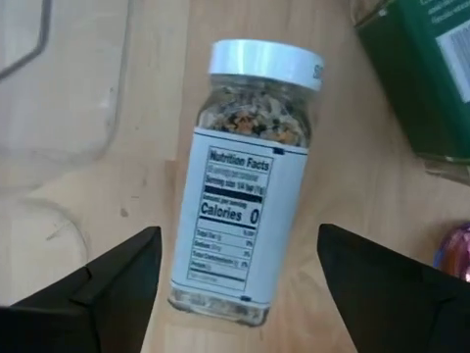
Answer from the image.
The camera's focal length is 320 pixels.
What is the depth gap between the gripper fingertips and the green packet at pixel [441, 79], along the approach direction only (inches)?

approx. 0.4 inches

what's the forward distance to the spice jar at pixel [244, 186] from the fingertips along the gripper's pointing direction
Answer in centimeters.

approx. 0.6 centimeters

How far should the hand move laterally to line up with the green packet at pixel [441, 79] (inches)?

right 2.5 inches

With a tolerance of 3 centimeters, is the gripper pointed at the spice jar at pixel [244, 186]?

yes

